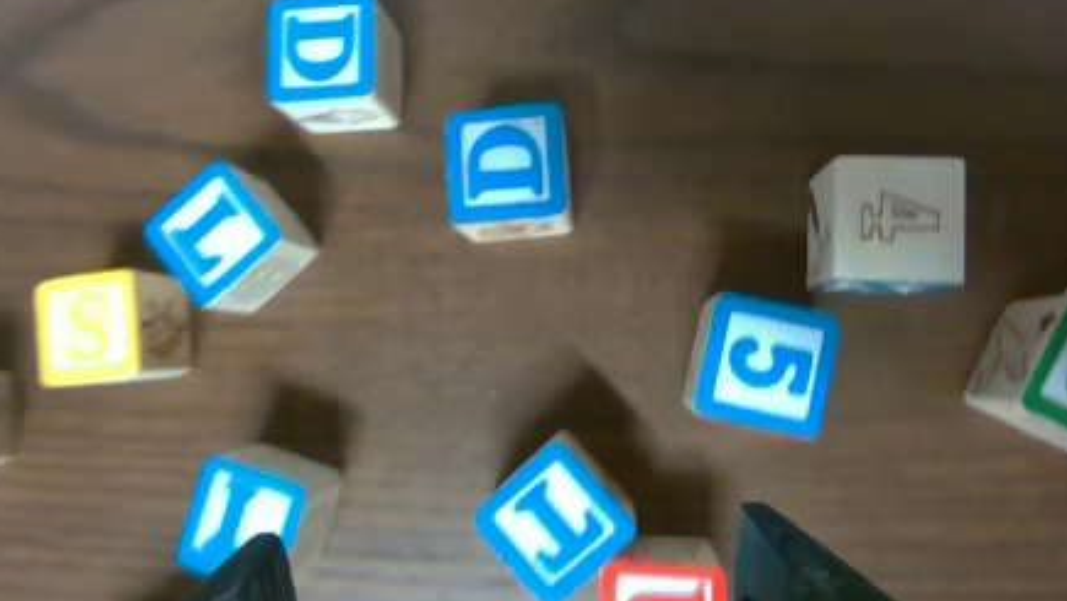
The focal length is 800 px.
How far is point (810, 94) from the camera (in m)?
0.225
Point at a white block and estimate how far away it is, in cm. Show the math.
Position in the image: (884, 207)
Endpoints: (885, 290), (888, 157)
Apparent size = √((888 - 885)² + (290 - 157)²) = 133 px
Real size ≈ 3.2 cm
Distance = focal length · real size / apparent size = 800 · 3.2 / 133 = 19.2 cm
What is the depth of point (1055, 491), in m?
0.207
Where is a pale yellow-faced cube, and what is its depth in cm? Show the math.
Position in the image: (111, 312)
Endpoints: (108, 271), (118, 381)
Apparent size = √((118 - 108)² + (381 - 271)²) = 110 px
Real size ≈ 3.1 cm
Distance = focal length · real size / apparent size = 800 · 3.1 / 110 = 22.5 cm
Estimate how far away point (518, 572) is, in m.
0.197
